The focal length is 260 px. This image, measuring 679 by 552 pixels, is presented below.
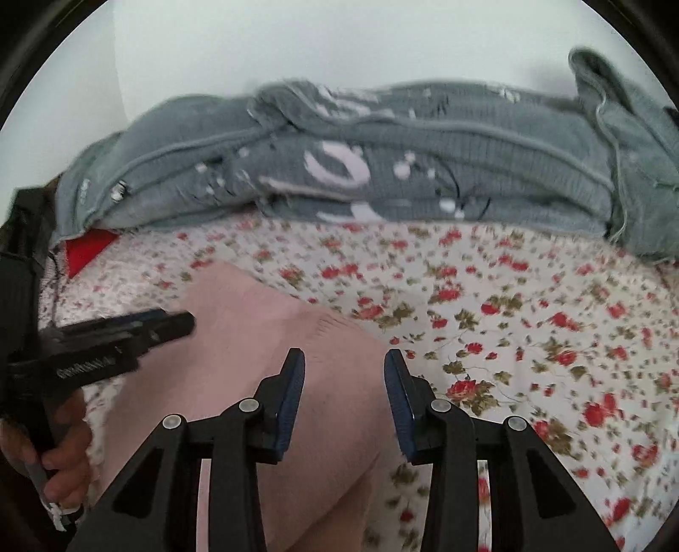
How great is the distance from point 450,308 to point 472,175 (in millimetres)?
198

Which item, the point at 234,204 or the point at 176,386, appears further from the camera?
the point at 234,204

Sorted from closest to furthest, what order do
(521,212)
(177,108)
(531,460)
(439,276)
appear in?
(531,460), (439,276), (521,212), (177,108)

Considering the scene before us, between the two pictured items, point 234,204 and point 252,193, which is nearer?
point 252,193

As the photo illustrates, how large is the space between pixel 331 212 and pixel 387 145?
0.128m

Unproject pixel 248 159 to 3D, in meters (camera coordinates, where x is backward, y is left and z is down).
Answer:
(-0.362, 0.153, -0.208)

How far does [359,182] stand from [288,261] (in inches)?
5.77

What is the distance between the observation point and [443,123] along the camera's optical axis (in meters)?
0.286

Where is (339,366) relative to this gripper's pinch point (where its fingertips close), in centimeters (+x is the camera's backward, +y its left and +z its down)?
(-2.6, 0.5, 1.0)

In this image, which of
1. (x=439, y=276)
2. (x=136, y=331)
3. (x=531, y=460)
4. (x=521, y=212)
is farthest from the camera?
(x=521, y=212)

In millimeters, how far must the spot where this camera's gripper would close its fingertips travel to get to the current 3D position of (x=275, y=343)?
69

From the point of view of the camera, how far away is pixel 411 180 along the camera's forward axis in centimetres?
32.7

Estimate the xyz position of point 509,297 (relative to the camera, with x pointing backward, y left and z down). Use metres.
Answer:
(-0.223, -0.162, 0.008)

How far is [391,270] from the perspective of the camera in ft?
0.941

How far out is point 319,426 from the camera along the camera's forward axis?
0.427ft

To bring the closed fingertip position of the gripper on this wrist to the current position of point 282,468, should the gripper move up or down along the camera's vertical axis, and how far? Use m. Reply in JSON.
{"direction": "down", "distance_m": 0.059}

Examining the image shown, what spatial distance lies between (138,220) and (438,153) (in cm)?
65.2

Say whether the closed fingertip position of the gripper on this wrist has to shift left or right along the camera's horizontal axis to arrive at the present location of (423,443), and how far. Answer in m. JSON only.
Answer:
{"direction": "right", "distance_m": 0.023}

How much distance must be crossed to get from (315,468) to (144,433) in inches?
5.80

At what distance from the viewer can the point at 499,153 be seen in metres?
0.265

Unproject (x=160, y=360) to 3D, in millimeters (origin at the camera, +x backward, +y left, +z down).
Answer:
(-179, 159, 61)

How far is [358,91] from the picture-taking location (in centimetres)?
42.2

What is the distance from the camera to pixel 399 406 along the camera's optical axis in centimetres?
8.8

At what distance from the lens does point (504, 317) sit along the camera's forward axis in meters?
0.207

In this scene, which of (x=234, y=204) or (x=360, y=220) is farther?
(x=234, y=204)

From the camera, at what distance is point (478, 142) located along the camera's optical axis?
271 mm

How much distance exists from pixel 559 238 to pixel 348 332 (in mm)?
335
